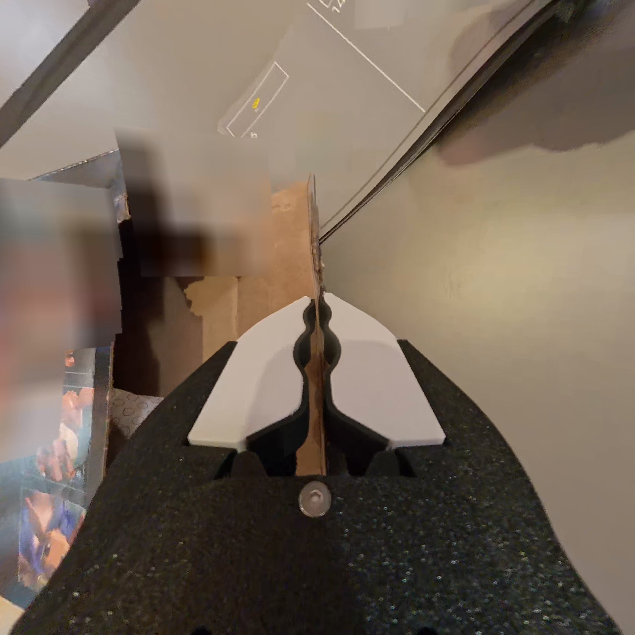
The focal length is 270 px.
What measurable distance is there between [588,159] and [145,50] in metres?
0.351

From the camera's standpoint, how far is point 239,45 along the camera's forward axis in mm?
207

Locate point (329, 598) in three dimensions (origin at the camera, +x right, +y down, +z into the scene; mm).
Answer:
(2, 41, 39)

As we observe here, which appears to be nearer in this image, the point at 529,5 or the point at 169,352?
the point at 529,5

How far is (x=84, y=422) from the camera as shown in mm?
132

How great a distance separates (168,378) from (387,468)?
0.204 metres

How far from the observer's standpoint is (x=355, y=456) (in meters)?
0.073

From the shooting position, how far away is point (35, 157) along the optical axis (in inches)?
11.36

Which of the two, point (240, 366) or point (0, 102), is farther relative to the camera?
point (0, 102)

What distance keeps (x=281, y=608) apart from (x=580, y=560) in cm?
17.5

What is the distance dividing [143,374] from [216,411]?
0.622 feet

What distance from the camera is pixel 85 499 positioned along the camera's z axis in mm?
127

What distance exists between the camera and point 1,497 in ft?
0.493

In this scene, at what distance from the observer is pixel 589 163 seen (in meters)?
0.133

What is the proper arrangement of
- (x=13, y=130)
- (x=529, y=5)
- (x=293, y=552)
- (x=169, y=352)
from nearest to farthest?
(x=293, y=552)
(x=529, y=5)
(x=169, y=352)
(x=13, y=130)

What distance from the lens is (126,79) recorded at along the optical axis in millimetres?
247

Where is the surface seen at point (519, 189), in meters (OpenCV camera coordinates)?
(0.108, -0.068, 0.143)

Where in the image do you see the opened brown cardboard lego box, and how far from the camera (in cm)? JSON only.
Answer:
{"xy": [254, 302], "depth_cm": 18.1}
